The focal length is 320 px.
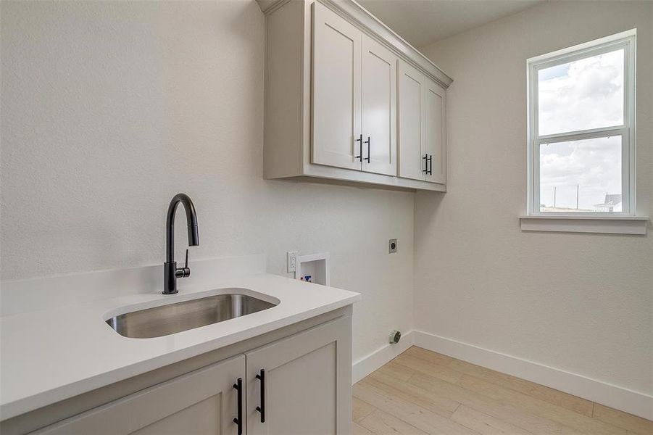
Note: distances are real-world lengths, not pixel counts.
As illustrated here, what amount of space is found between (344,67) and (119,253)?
4.39 feet

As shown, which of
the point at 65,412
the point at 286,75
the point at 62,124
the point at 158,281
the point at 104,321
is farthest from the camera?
the point at 286,75

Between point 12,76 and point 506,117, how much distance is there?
2.71m

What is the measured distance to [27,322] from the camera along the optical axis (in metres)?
0.90

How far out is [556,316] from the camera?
2201 mm

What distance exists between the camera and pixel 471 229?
2559 mm

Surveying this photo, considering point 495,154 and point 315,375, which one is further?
point 495,154

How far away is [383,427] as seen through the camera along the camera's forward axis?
1773 millimetres

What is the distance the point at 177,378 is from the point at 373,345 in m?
1.89

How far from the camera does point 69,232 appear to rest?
3.59 ft

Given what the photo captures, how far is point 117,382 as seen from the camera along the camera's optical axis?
0.66 meters

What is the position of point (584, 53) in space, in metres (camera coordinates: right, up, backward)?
(1.73, 1.10, -2.15)

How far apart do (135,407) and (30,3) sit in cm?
125

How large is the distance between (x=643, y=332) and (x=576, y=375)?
0.47m

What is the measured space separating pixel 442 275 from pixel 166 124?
7.63 feet

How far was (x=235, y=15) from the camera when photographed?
154cm

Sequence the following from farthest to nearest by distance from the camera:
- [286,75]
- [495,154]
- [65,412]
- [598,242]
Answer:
[495,154]
[598,242]
[286,75]
[65,412]

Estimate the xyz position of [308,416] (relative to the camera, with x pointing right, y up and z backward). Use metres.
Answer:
(-0.06, -0.67, -1.07)

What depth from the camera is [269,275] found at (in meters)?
1.57

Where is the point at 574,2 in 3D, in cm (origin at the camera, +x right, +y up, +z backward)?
(163, 141, -210)

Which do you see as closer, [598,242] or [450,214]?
[598,242]

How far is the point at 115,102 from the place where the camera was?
3.90ft

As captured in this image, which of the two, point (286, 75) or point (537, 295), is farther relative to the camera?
point (537, 295)
